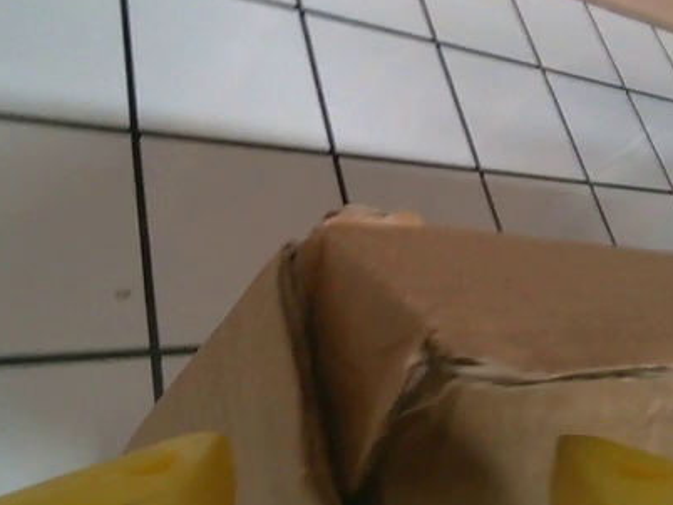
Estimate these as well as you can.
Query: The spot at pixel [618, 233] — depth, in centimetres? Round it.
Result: 43 centimetres
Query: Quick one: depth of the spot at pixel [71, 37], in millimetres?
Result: 298 millimetres
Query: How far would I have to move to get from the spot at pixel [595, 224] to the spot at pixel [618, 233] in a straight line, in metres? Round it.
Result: 0.02 metres
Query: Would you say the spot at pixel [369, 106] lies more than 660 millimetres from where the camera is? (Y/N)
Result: N
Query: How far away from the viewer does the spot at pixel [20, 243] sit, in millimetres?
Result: 249 millimetres
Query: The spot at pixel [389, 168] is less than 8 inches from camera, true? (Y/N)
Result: N
